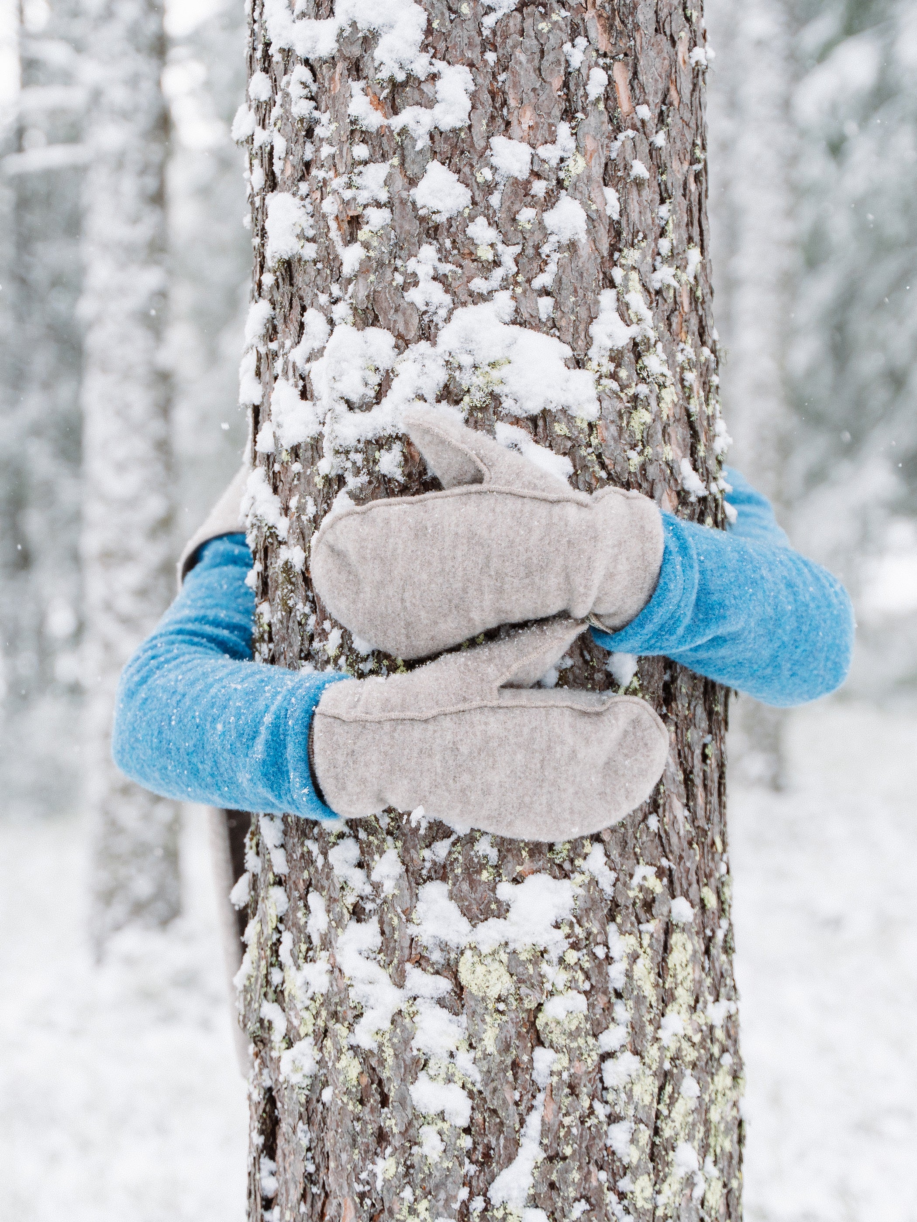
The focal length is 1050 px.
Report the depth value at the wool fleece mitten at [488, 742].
0.688m
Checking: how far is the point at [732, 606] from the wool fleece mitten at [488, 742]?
0.195m
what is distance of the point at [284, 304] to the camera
0.830m
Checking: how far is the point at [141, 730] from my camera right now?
0.767m
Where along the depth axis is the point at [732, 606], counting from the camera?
0.726m
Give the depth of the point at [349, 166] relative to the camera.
0.773m
